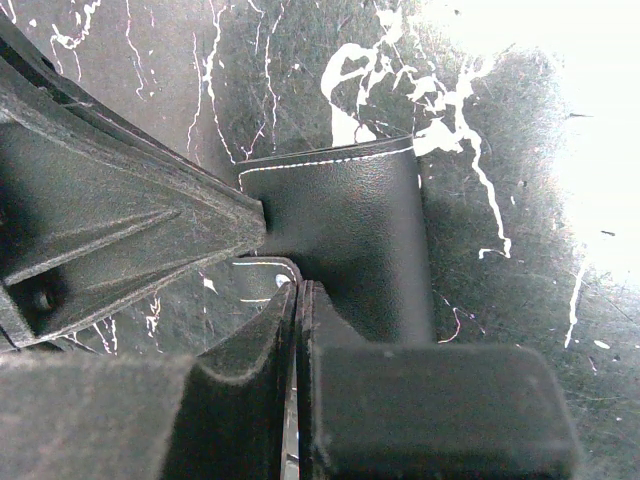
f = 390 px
1. How far does the camera sit from the spot at (310, 333)?
Options: 9 cm | 26 cm | 15 cm | 43 cm
9 cm
2. Which would the camera see as farther away: the spot at (58, 46) or the spot at (344, 83)?
Options: the spot at (344, 83) | the spot at (58, 46)
the spot at (58, 46)
3. What depth would a depth sensor at the camera report for the spot at (135, 167)?
Options: 30 cm | 18 cm | 11 cm
11 cm
4. Estimate the camera's range to the spot at (40, 293).
Options: 5 cm | 11 cm | 7 cm | 3 cm
11 cm
5. Tell me how far into the scene the spot at (258, 87) sits, measured from the camera.
Options: 81 cm | 15 cm | 46 cm | 26 cm
15 cm
6. Estimate the camera's range to the spot at (559, 274).
Options: 13 cm | 6 cm
13 cm
